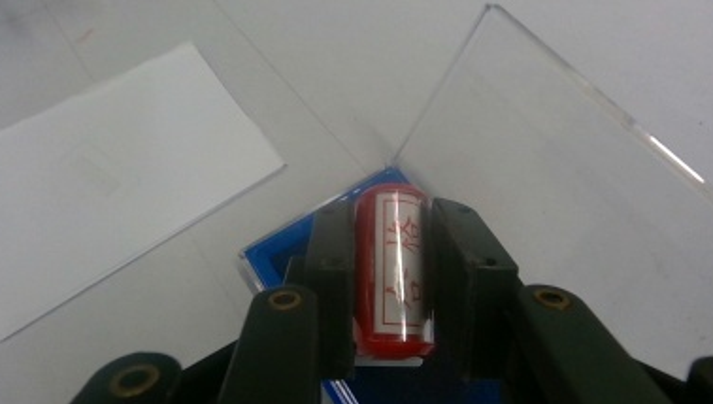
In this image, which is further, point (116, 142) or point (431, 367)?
point (116, 142)

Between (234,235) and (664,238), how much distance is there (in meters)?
0.21

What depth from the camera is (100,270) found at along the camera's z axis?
0.617 ft

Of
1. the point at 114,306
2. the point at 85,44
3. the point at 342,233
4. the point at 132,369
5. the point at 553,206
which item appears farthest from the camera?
the point at 85,44

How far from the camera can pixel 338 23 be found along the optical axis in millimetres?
269

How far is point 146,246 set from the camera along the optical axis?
19.5 centimetres

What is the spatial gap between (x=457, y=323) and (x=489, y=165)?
157mm

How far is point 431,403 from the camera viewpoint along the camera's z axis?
0.15 meters

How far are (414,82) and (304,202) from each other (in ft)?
0.34

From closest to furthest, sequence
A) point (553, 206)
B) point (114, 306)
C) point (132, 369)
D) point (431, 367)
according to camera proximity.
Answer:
point (132, 369)
point (431, 367)
point (114, 306)
point (553, 206)

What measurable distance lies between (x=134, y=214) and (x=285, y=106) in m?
0.10

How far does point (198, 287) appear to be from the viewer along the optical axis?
0.19 meters

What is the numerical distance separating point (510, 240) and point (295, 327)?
164 millimetres

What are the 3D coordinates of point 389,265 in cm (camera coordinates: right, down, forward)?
(0.8, 1.5, 9.4)

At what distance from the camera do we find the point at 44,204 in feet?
0.66

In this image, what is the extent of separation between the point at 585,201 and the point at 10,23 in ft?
1.19

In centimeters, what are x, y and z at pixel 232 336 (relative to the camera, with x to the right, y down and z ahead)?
(-5.4, 5.9, 17.8)

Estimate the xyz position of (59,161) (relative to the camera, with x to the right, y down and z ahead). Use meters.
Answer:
(-0.155, -0.021, 0.213)

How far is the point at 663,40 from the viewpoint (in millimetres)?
272

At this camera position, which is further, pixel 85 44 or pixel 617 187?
pixel 85 44

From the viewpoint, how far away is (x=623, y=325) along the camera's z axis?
18.5 centimetres

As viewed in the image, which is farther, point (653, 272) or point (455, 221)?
point (653, 272)

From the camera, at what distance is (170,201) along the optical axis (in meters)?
0.20
